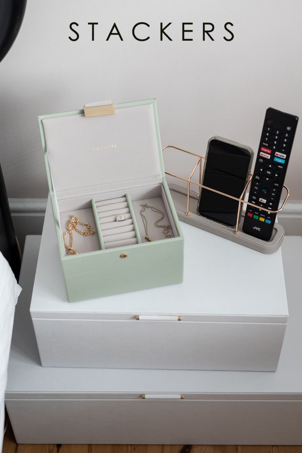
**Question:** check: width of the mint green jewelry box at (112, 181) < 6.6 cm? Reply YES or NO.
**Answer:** NO.

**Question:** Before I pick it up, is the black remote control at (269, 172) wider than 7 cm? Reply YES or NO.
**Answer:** NO.

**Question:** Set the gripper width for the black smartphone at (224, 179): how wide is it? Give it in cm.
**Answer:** Approximately 6.3 cm.

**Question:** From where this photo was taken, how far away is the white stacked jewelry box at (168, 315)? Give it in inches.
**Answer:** Approximately 40.9 in.

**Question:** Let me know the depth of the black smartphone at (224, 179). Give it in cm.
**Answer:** Approximately 109.2 cm.

